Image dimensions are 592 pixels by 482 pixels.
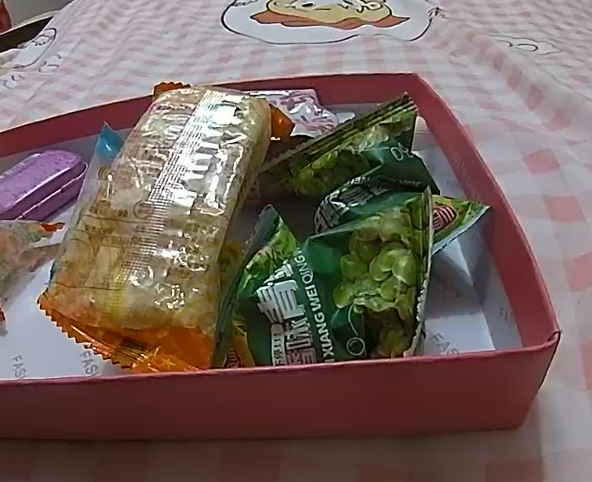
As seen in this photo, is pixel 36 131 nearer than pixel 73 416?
No

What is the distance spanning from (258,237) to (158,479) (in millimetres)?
66

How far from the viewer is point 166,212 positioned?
0.13m

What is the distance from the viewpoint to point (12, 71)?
598mm

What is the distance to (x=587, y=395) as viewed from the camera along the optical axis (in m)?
0.12

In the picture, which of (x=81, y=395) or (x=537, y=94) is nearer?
(x=81, y=395)

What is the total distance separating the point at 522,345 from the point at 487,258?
3.7 centimetres

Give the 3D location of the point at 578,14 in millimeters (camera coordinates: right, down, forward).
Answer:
(414, -363, 624)

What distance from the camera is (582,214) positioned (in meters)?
0.18

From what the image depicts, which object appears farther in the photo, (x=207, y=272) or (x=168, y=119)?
(x=168, y=119)

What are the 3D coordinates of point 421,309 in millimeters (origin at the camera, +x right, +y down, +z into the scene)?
(30, 15, 117)

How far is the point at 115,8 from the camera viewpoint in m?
0.70

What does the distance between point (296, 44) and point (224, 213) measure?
0.40m

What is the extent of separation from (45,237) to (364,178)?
0.12 metres

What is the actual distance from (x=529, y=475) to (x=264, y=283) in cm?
7.7

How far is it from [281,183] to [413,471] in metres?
0.10

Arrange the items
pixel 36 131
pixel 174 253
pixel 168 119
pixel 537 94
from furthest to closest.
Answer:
pixel 537 94 > pixel 36 131 > pixel 168 119 > pixel 174 253

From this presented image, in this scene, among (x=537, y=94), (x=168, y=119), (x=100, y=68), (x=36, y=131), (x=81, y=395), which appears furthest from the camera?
(x=100, y=68)

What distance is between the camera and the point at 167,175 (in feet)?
0.44

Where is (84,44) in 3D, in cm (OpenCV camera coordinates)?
(-25.4, -26.6, 58.1)

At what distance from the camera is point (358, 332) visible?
0.371 feet

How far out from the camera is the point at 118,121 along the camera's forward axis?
24.3 centimetres

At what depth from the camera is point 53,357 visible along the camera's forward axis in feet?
0.47
